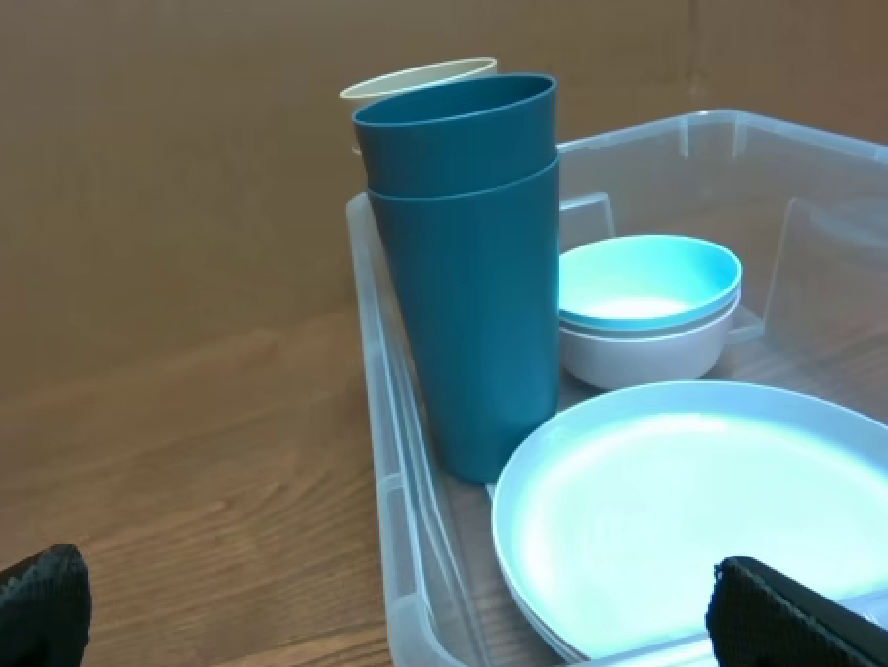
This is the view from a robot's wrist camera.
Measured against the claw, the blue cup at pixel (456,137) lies right.
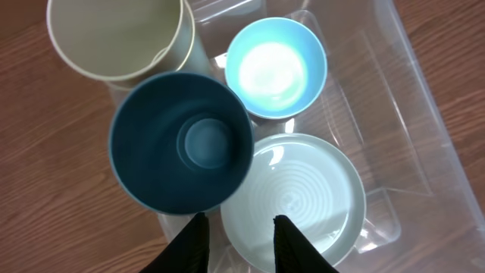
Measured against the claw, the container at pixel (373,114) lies right.
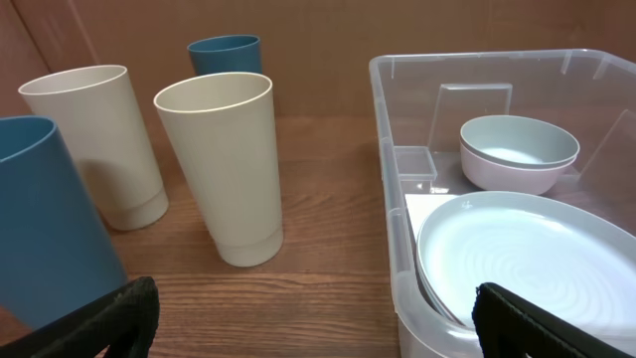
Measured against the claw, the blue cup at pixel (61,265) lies left.
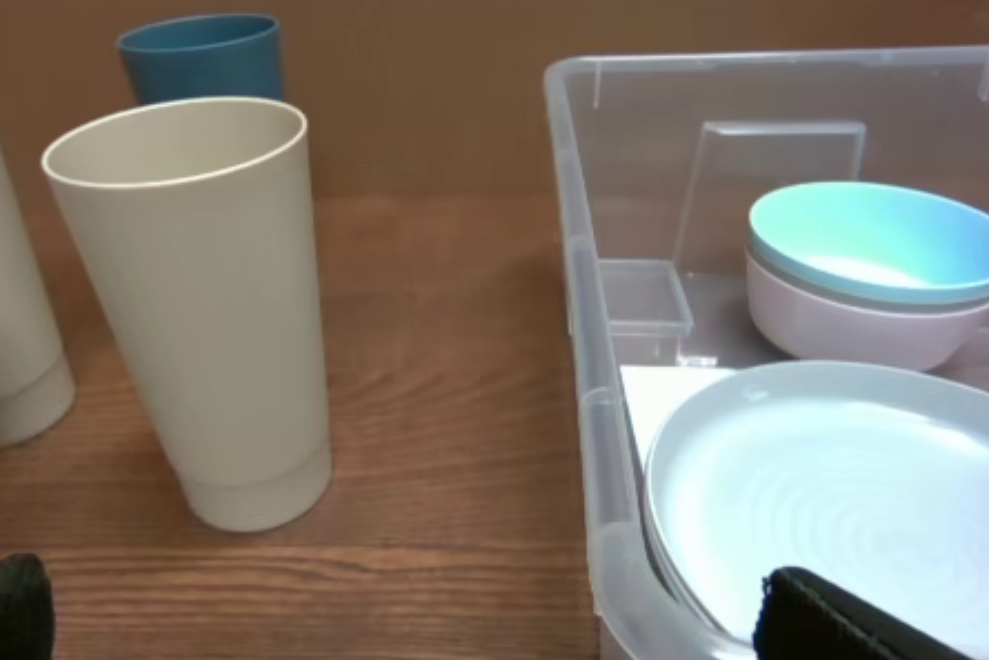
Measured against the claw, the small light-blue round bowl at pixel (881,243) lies right.
